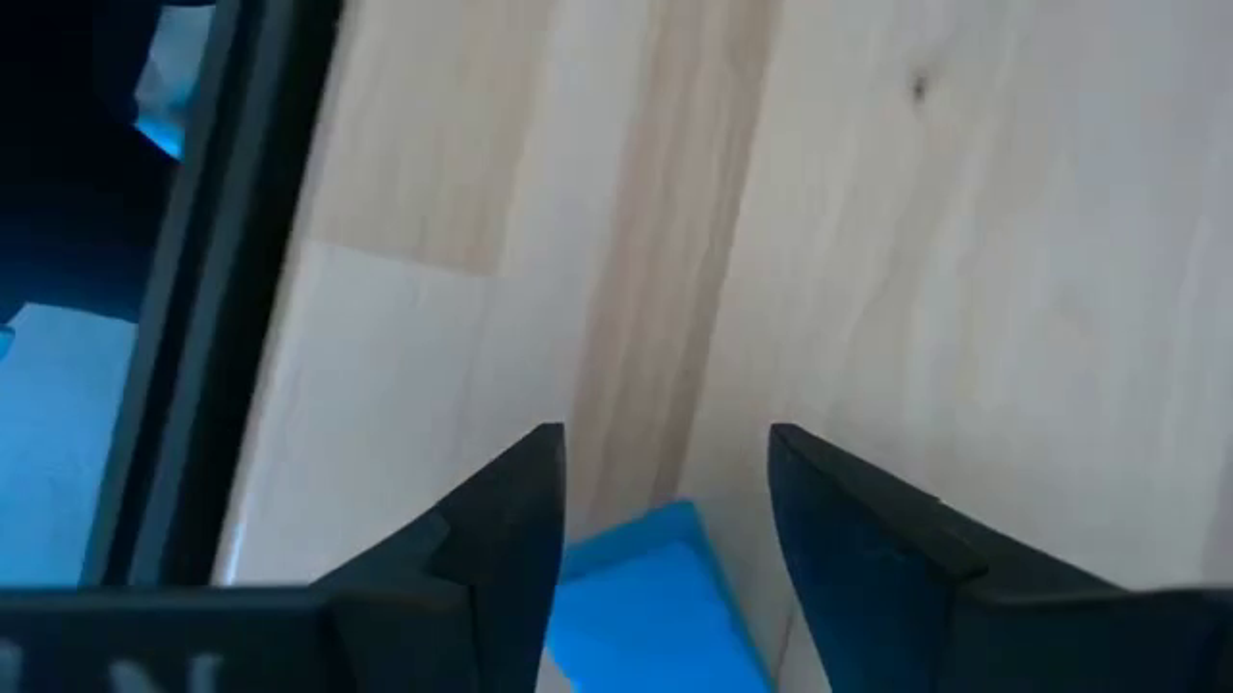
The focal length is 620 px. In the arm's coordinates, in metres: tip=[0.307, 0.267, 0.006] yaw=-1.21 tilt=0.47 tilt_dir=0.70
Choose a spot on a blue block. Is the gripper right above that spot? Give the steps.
Blue block: at (644, 590)
Where the gripper would land: (676, 446)
Offset right in the picture ~ -0.004 m
Offset up in the picture ~ -0.022 m
Picture right, in the arm's axes = (cos(yaw), sin(yaw)) = (cos(-1.21), sin(-1.21)) = (0.353, -0.936)
Picture up, in the arm's axes = (-sin(yaw), cos(yaw)) = (0.936, 0.353)
Move = offset right * picture right + offset up * picture up = -0.004 * (0.353, -0.936) + (-0.022) * (0.936, 0.353) = (-0.022, -0.004) m
Goal = tip + move = (0.307, 0.267) + (-0.022, -0.004) = (0.285, 0.263) m
Length of the move = sqrt((-0.022)**2 + (-0.004)**2) = 0.022 m
Lined up (within 0.02 m)? 0.022 >= 0.02, so no
